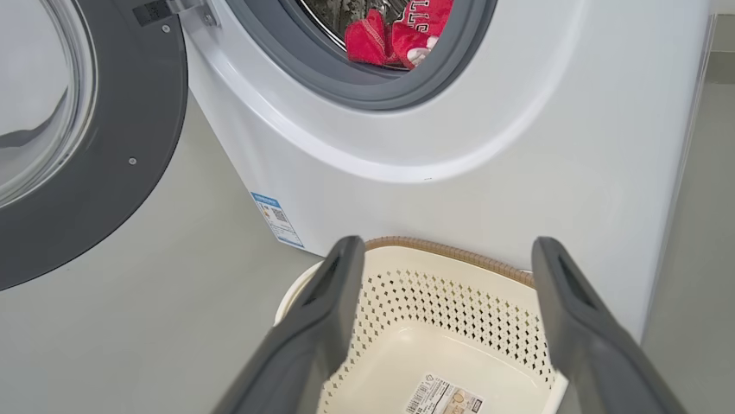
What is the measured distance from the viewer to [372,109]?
459 mm

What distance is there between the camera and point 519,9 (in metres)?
0.301

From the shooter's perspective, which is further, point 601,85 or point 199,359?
point 199,359

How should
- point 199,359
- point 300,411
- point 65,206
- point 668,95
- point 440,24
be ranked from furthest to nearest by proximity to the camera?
1. point 199,359
2. point 65,206
3. point 440,24
4. point 668,95
5. point 300,411

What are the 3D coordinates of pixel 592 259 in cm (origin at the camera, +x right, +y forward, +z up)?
(21.3, 37.6, -5.0)

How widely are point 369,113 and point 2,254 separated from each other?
1.318ft

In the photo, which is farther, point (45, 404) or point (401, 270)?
point (45, 404)

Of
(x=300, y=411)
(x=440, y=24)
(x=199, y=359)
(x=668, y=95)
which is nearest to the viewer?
(x=300, y=411)

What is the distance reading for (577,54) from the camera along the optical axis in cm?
27.5

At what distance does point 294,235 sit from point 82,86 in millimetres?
359

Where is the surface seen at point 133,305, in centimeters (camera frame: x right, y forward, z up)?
(-41.7, 82.0, -17.8)

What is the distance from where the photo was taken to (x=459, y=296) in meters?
0.517

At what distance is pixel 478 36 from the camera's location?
33.8cm

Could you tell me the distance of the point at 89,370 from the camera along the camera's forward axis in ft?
2.365

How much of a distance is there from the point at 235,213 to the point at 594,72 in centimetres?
83.4

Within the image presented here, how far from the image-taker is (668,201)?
0.297 metres

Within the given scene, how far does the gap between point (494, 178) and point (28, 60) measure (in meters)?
0.462

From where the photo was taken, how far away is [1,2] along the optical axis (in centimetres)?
42.1

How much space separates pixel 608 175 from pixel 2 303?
1141 mm

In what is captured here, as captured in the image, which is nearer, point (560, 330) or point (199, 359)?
point (560, 330)

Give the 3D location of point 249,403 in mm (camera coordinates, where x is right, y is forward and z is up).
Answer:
(-18, 66, -30)

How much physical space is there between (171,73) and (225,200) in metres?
0.538

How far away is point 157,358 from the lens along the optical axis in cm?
70.0
